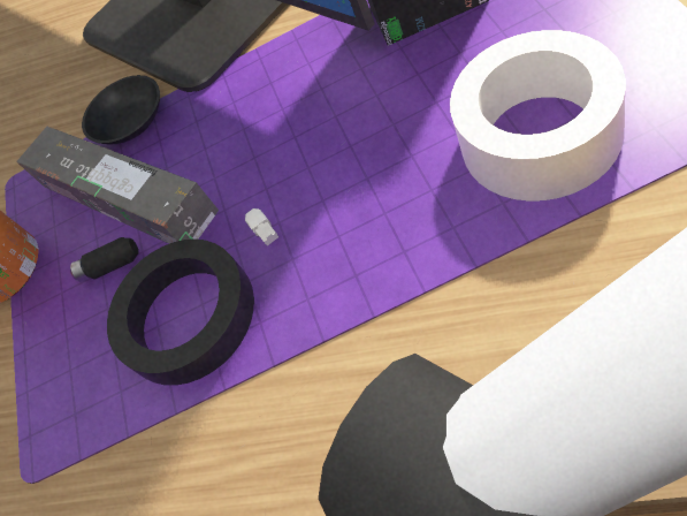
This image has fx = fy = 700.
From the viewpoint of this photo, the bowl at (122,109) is 686 millimetres away.
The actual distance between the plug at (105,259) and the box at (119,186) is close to 62 millimetres.
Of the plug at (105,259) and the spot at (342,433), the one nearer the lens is the spot at (342,433).
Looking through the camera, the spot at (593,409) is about 209 millimetres away.
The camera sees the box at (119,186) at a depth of 574 millimetres.
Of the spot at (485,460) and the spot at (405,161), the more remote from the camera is the spot at (405,161).
